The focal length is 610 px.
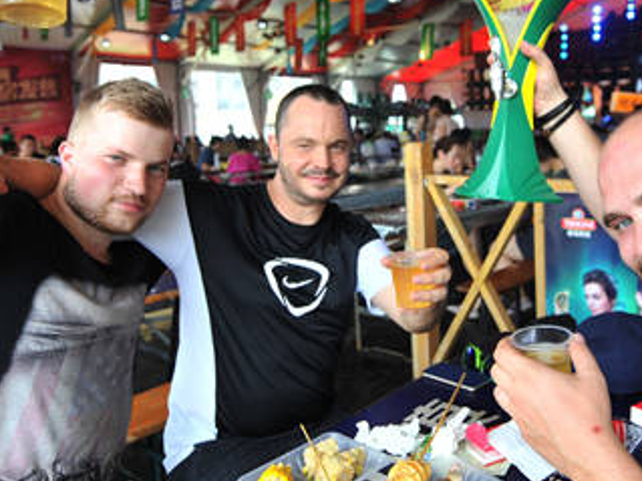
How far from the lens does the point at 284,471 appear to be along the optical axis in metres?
1.46

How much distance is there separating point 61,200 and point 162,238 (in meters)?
0.36

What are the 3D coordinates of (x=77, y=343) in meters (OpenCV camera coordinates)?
(-0.66, 0.28, 1.81)

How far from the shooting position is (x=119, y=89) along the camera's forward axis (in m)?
1.94

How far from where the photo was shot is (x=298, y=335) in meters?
2.24

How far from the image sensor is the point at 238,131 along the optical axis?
23241 millimetres

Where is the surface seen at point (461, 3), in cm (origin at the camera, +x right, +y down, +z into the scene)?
(475, -799, 1991)

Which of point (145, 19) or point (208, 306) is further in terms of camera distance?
point (145, 19)

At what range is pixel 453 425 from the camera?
1656 mm

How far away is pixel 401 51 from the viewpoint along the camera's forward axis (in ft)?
85.6

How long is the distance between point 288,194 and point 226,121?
69.9 ft

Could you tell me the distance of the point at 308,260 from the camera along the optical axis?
2.29m

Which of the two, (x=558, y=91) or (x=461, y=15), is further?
(x=461, y=15)

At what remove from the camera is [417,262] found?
1651mm

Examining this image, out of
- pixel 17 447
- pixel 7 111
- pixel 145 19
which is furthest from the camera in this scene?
pixel 7 111

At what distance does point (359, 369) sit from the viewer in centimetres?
490

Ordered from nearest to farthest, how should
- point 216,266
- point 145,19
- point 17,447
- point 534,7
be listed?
point 534,7 < point 17,447 < point 216,266 < point 145,19

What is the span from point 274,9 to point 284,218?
57.1 ft

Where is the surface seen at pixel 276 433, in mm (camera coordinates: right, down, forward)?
(-146, 686, 2232)

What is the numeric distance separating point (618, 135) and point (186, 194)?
5.25 ft

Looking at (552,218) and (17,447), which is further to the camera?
(552,218)

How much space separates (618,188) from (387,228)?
3.76m

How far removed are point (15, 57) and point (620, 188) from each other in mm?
19303
